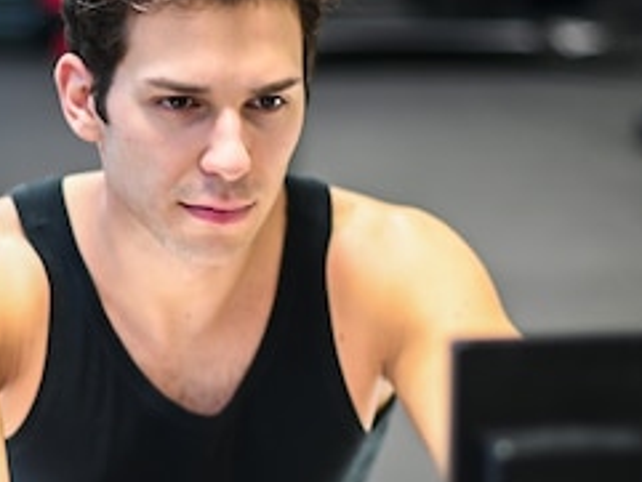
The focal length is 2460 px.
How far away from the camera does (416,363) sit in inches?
76.6

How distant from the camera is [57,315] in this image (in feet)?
6.32

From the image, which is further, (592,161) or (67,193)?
(592,161)

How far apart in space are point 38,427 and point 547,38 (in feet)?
20.7

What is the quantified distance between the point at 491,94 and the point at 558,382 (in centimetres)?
619

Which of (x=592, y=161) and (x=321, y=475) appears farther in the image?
(x=592, y=161)

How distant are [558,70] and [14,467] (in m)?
6.07

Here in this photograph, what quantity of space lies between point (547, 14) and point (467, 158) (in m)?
1.95

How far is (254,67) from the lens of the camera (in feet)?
5.62

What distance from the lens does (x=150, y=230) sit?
6.16ft

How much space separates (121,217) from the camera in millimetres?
1940

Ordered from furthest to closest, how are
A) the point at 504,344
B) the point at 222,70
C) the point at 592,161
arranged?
the point at 592,161, the point at 222,70, the point at 504,344

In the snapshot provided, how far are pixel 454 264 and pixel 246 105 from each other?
0.31m

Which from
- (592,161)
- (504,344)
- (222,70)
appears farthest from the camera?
(592,161)

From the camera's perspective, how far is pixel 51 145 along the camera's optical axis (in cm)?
637

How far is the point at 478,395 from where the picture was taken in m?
1.26

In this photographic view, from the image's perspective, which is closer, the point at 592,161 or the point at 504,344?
the point at 504,344

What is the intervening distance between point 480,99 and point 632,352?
607 cm

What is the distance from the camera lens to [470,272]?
1.97 meters

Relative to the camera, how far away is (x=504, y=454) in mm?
1241

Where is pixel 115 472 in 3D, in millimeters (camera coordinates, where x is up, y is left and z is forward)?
(-180, 159, 1916)

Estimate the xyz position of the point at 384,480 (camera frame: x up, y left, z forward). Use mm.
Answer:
(-388, -103, 3974)

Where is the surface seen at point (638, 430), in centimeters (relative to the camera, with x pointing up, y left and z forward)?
(-10, -17, 128)
